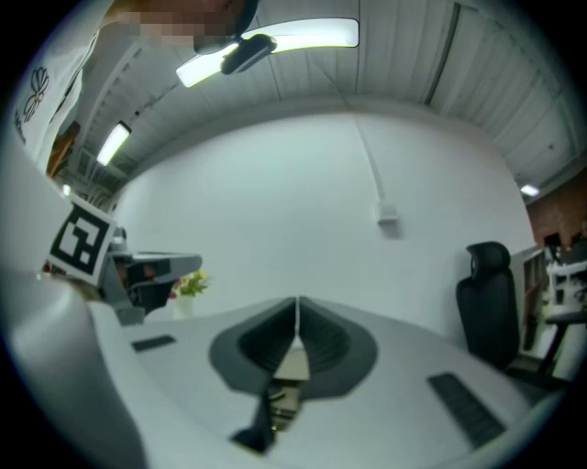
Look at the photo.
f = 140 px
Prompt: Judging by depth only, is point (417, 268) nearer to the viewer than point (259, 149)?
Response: Yes

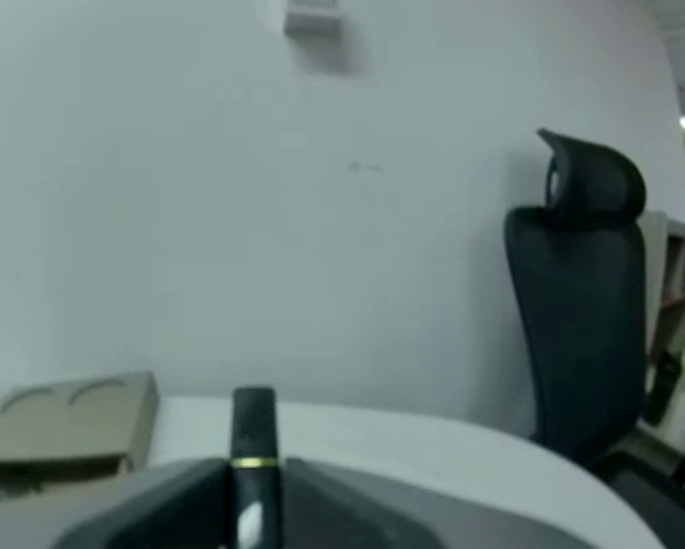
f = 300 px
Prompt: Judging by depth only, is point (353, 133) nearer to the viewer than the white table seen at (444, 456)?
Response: No

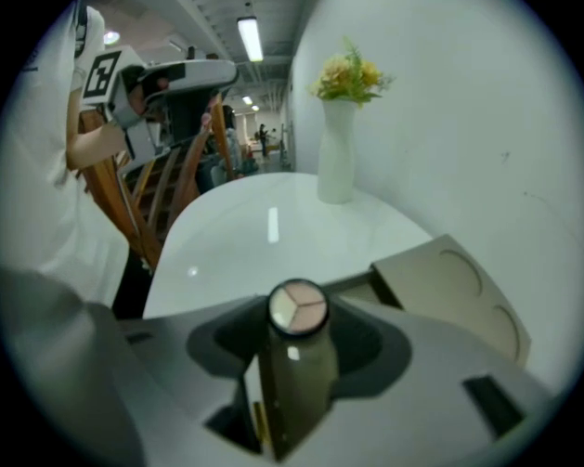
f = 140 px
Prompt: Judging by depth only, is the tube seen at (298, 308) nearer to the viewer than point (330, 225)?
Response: Yes

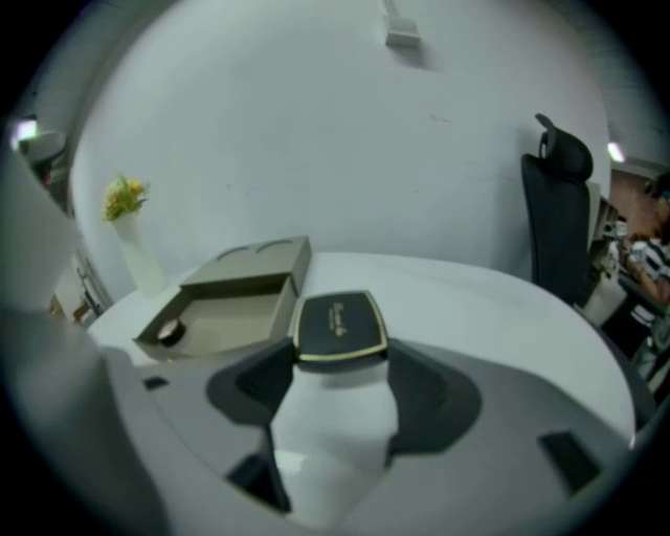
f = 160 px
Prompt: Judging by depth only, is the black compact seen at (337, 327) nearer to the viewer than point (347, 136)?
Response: Yes

